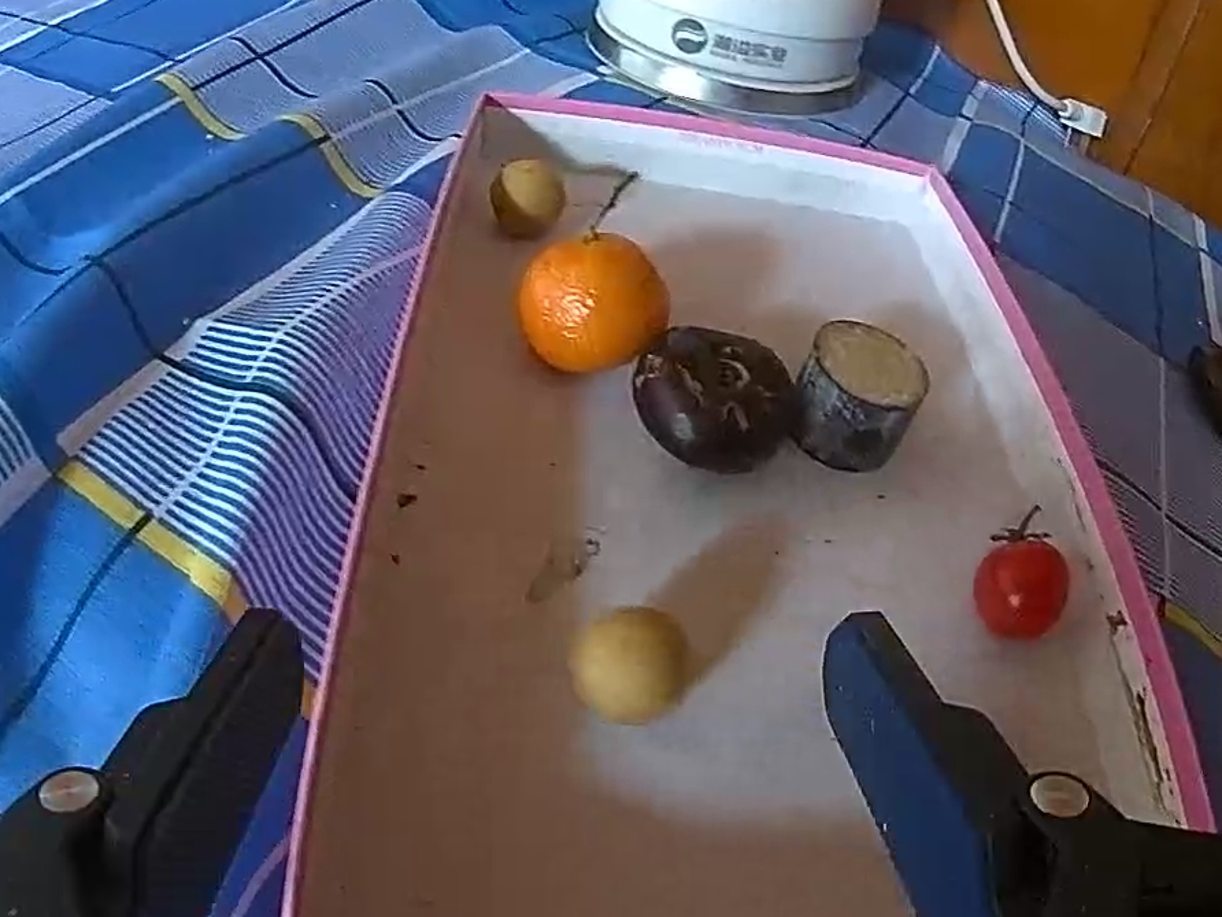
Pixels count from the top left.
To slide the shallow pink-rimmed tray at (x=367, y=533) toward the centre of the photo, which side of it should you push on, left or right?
left
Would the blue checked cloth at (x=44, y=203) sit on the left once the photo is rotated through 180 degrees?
no
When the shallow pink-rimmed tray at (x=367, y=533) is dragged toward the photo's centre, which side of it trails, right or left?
left
